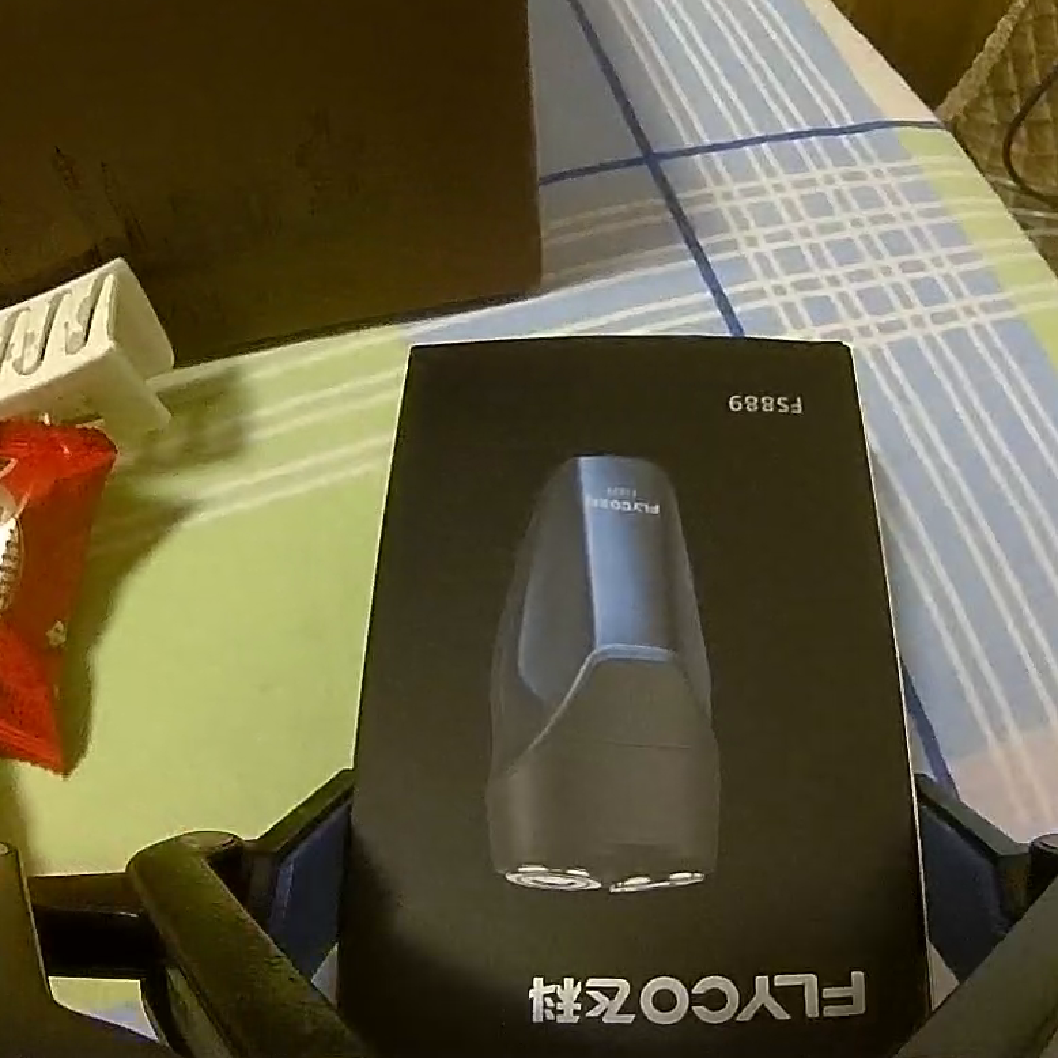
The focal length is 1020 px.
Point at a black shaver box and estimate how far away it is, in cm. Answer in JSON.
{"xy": [633, 812], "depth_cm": 10.8}
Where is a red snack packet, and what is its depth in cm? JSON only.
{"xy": [6, 512], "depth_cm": 17.2}
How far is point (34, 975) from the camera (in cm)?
6.2
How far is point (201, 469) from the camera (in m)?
0.214
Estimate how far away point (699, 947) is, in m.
0.103
